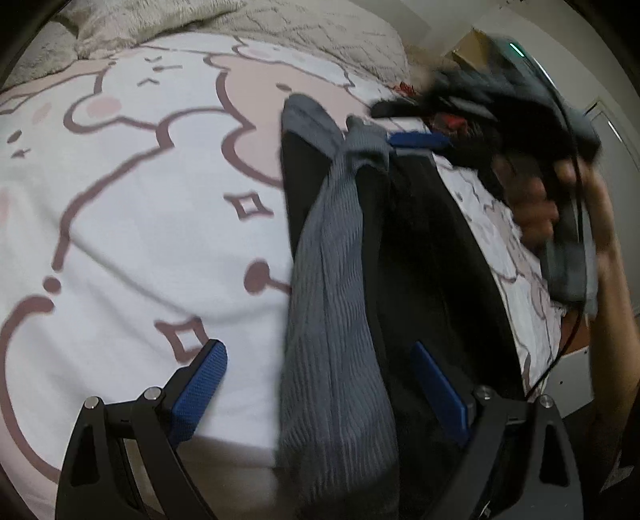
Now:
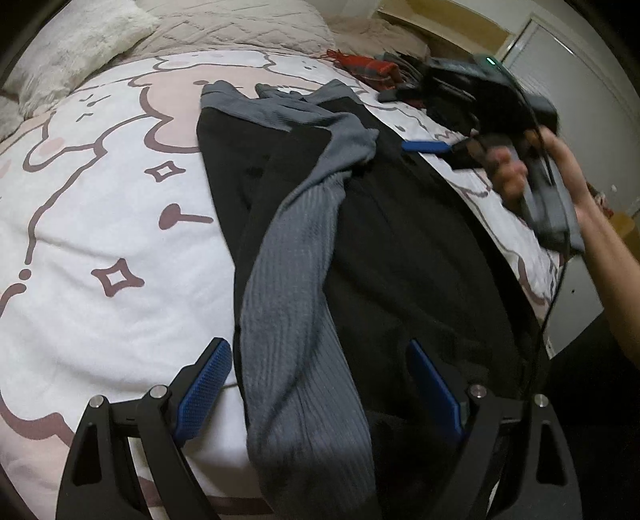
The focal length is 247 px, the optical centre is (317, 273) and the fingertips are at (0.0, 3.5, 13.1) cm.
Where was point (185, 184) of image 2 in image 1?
[272, 233]
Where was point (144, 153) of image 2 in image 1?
[221, 167]
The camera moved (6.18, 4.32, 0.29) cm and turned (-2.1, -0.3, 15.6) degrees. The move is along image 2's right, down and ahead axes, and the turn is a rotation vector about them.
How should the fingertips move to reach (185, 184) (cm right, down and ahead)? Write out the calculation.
In image 1: (272, 233)
Lens distortion: too large to triangulate
Depth ~ 15.6 cm
Right of the camera ~ -9.9 cm
Down from the camera ~ -6.7 cm
From the fingertips = (right, down, depth) - fingertips = (-9.9, -6.7, 15.6) - (0.0, 3.5, 13.1) = (-9.9, -10.2, 2.5) cm
Between the fingers? no
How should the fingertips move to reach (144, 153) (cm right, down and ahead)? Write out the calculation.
In image 1: (221, 167)
Lens distortion: too large to triangulate
Depth ~ 15.9 cm
Right of the camera ~ -15.4 cm
Down from the camera ~ -10.7 cm
From the fingertips = (right, down, depth) - fingertips = (-15.4, -10.7, 15.9) - (0.0, 3.5, 13.1) = (-15.4, -14.2, 2.8) cm
Between the fingers? no
